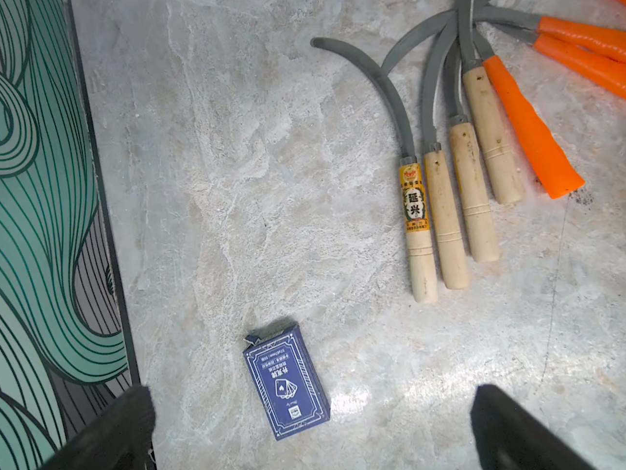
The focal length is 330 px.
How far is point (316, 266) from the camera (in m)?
0.353
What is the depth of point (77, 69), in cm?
44.5
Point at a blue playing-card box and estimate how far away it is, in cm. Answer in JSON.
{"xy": [289, 386], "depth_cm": 33.2}
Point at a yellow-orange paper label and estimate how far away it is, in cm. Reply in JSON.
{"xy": [412, 184], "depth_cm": 32.4}
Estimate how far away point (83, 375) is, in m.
0.364
